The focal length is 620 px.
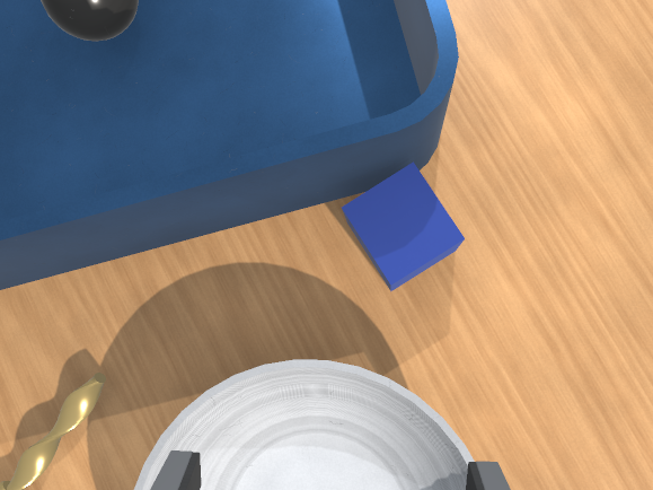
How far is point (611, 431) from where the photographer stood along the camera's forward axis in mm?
260

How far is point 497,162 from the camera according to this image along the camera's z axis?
28.0 centimetres

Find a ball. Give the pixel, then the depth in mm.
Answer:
(90,7), 270 mm

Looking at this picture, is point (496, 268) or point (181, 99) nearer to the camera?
point (496, 268)

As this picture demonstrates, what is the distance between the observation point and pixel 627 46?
28.2 cm

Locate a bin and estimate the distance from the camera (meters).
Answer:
(191, 112), 0.296 meters

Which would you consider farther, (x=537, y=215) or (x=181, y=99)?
(x=181, y=99)

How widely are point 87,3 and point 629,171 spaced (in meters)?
0.246

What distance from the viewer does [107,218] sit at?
0.741 feet

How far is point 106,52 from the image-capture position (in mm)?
305

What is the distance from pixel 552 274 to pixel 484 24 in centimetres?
12.0

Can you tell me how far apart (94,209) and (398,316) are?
134 millimetres

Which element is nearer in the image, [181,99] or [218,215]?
[218,215]

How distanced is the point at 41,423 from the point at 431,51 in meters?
0.235

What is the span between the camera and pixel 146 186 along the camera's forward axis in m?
0.217

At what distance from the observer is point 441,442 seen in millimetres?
240

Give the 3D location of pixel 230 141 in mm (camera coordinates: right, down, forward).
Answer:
(-45, -48, 292)

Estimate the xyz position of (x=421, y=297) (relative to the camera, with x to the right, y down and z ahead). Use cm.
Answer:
(4.2, 2.3, 27.6)

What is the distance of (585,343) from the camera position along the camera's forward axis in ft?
0.872

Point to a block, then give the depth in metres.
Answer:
(403, 226), 0.244 metres
